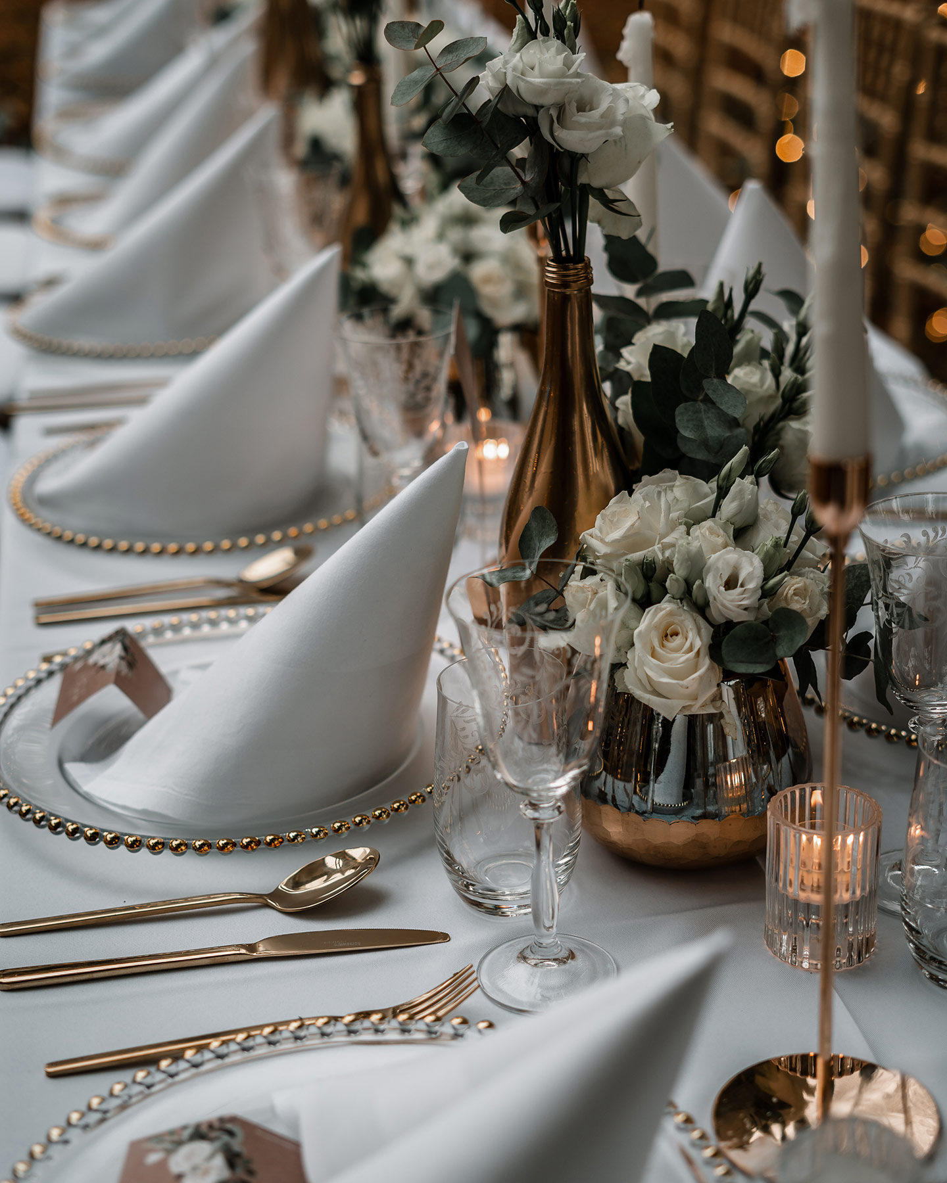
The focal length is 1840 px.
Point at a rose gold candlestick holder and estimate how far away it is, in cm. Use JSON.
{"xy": [819, 1070], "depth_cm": 73.5}
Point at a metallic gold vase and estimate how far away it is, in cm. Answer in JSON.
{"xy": [566, 422], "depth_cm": 95.5}
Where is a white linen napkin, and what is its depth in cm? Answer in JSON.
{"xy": [307, 681], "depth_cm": 91.5}
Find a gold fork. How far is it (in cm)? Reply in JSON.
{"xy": [195, 1043], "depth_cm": 79.0}
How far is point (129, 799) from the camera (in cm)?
93.0
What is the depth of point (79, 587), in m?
1.201
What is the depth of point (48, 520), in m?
1.279
